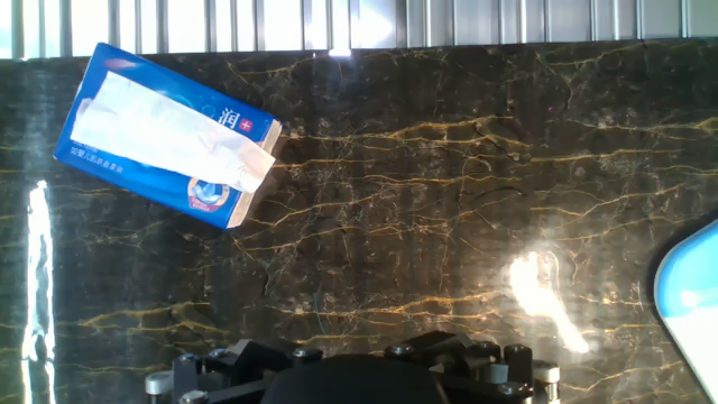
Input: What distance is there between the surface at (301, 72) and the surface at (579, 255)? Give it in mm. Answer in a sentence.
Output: The distance of the surface at (301, 72) from the surface at (579, 255) is about 276 mm.
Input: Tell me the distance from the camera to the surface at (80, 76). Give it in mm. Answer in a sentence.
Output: From the viewpoint of this photo, the surface at (80, 76) is 414 mm away.
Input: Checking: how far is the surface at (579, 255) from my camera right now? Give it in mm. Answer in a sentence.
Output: Looking through the camera, the surface at (579, 255) is about 423 mm away.
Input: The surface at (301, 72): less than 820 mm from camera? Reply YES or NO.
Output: YES
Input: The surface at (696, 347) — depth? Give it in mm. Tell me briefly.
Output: The surface at (696, 347) is at a depth of 405 mm.
